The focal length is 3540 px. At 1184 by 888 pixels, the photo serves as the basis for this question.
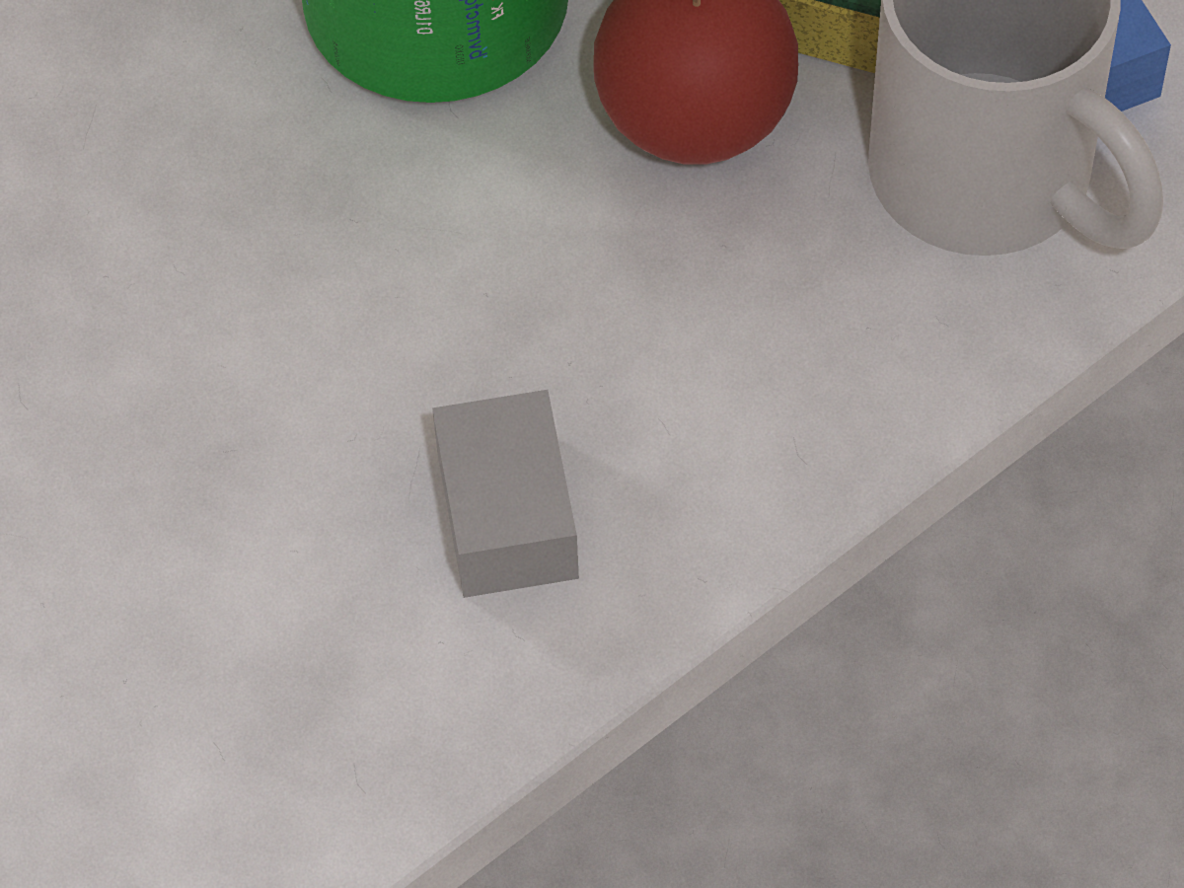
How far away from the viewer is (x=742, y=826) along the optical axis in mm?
1888

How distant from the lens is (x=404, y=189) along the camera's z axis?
1125 mm

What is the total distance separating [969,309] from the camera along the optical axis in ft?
3.601

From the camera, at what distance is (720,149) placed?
1.098 metres

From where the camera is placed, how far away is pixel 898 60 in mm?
1050

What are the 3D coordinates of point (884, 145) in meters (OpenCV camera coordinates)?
(0.090, -0.092, 1.093)

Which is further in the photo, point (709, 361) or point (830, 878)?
point (830, 878)

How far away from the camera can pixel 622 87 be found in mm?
1091

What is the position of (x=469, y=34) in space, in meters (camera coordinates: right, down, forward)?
(-0.038, -0.128, 1.107)

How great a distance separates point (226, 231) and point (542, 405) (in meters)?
0.133

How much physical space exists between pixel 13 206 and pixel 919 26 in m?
0.292

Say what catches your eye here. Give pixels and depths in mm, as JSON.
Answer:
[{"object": "mug", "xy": [1002, 136], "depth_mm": 1052}]

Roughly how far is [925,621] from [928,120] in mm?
915

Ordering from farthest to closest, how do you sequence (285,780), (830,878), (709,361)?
(830,878), (709,361), (285,780)

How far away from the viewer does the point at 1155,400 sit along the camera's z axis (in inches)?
79.42

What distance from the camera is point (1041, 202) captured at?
108.9cm

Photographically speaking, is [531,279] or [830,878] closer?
[531,279]

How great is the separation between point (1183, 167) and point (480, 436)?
0.249 meters
